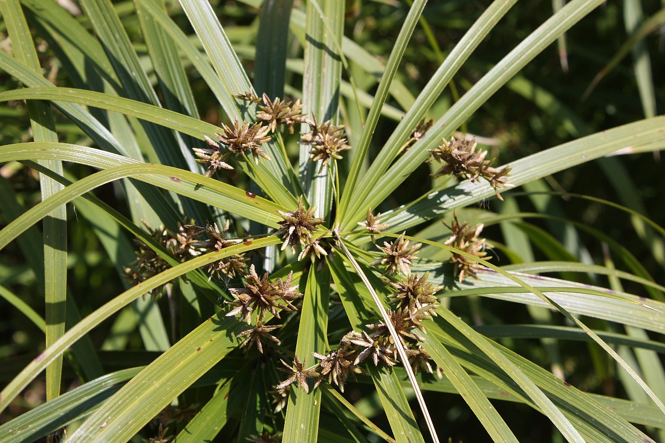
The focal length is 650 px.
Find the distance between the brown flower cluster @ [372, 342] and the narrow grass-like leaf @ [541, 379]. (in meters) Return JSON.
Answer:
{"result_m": 0.069}
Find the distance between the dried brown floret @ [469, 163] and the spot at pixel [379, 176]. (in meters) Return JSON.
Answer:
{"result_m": 0.035}
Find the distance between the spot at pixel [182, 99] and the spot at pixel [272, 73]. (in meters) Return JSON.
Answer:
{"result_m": 0.042}
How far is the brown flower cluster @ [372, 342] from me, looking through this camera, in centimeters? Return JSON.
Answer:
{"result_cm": 21.3}
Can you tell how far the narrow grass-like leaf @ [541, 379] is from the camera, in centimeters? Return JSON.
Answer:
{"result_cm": 23.7}
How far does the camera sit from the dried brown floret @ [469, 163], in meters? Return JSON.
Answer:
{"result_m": 0.243}
